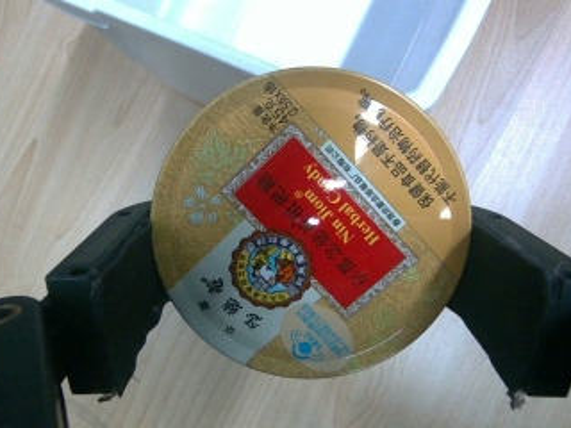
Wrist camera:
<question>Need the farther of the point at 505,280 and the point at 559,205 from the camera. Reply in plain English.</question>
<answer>Ranking the point at 505,280 and the point at 559,205 by depth, the farther comes out as the point at 559,205.</answer>
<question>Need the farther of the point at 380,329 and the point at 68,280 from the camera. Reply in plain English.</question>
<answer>Ranking the point at 380,329 and the point at 68,280 by depth, the farther comes out as the point at 380,329.</answer>
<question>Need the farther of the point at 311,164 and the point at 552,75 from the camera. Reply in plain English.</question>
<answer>Ranking the point at 311,164 and the point at 552,75 by depth, the farther comes out as the point at 552,75.</answer>
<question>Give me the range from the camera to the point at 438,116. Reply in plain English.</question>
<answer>The point at 438,116 has a depth from the camera of 251 mm.</answer>
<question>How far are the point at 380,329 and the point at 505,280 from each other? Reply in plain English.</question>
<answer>distance from the point at 380,329 to the point at 505,280 is roughly 27 mm</answer>
